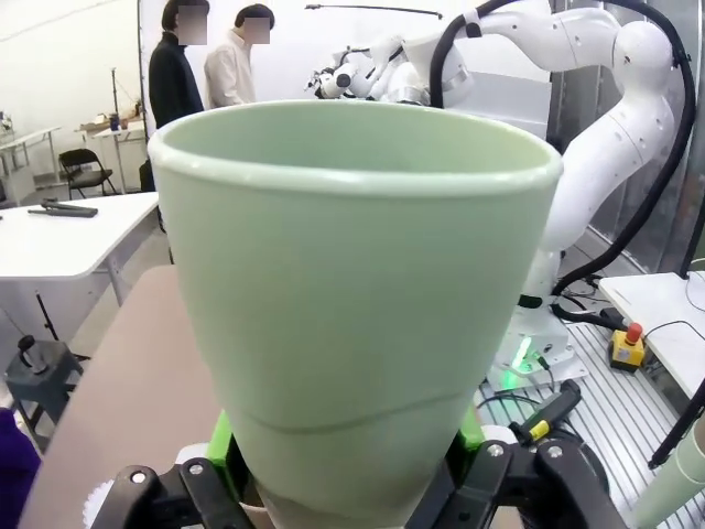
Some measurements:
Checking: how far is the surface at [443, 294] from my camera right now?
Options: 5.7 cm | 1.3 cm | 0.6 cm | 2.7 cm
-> 5.7 cm
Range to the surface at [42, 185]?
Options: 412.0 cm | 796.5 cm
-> 412.0 cm
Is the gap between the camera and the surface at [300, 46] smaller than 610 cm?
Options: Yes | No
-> Yes
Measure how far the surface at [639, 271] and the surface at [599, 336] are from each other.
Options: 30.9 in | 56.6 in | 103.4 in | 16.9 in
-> 103.4 in
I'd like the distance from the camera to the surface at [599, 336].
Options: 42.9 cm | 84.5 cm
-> 84.5 cm
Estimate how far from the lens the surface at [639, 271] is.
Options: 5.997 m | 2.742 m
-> 2.742 m
